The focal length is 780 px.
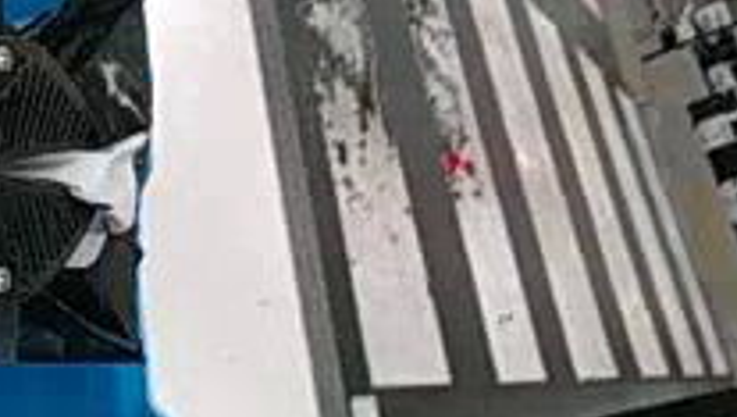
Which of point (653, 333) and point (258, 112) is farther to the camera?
point (653, 333)

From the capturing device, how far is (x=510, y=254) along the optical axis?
2.883 m

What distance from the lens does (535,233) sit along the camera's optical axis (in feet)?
10.476

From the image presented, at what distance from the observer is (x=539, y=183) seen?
3.447 m

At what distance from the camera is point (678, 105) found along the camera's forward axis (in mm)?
6554

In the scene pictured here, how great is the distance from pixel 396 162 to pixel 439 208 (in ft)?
0.817

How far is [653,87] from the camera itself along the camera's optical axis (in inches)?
256.18

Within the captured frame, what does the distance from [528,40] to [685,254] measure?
253.6 cm

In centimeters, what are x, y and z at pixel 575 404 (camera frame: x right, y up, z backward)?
(75.5, -71.5, -290.9)

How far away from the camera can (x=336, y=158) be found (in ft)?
6.776

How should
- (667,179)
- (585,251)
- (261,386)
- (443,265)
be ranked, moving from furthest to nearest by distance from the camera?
(667,179) > (585,251) > (443,265) > (261,386)

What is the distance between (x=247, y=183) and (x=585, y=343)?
9.851 feet

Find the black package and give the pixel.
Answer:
(105,8)

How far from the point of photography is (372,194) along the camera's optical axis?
85.37 inches

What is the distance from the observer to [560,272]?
3284mm

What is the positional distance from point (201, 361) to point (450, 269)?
6.842 feet

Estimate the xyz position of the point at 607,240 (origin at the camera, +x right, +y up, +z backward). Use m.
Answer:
(1.238, -0.161, -4.089)

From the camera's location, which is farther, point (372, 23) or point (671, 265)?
point (671, 265)
